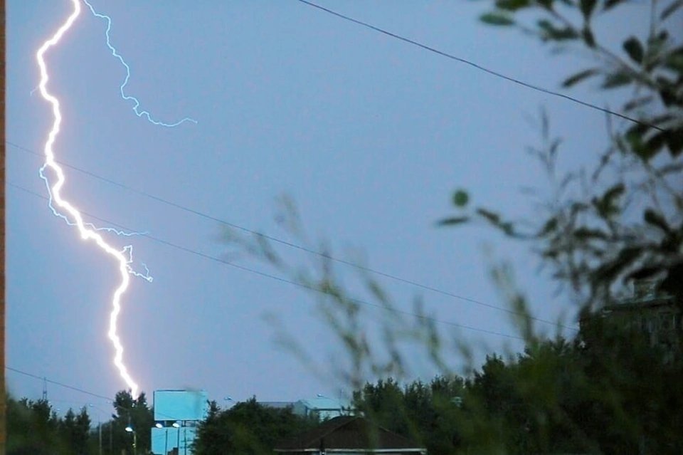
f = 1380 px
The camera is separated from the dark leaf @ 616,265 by 1.4 m.
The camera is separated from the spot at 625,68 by 1.4 m.
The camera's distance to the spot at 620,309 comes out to 1.5 m.
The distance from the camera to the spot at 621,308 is 1.5 m.
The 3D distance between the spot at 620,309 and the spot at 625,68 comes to 0.3 m.
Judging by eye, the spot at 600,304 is 1.5 m from the camera.
